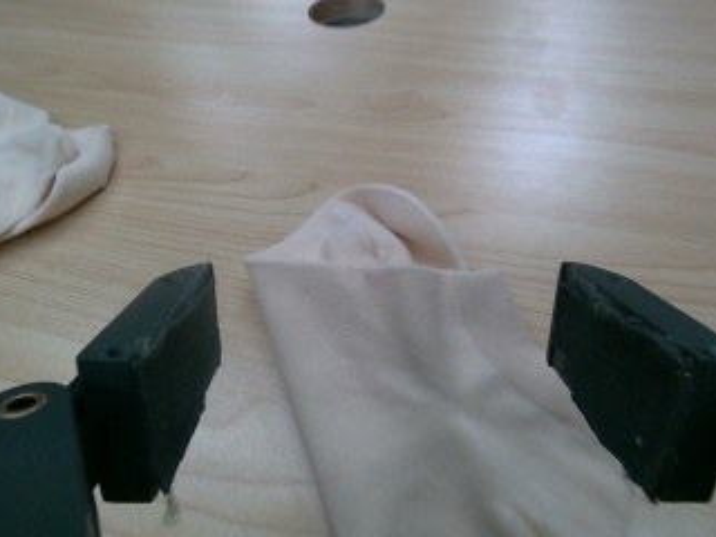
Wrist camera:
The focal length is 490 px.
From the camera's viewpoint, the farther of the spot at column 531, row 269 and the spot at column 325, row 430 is the spot at column 531, row 269.
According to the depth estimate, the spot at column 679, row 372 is 2.6 inches from the camera.
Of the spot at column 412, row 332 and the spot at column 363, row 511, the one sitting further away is the spot at column 412, row 332.
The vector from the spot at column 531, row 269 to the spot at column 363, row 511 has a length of 4.0 inches.
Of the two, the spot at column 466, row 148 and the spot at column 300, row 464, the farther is the spot at column 466, row 148.
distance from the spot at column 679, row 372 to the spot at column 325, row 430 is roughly 4.1 inches
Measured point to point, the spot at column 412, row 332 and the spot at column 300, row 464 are 2.2 inches apart.
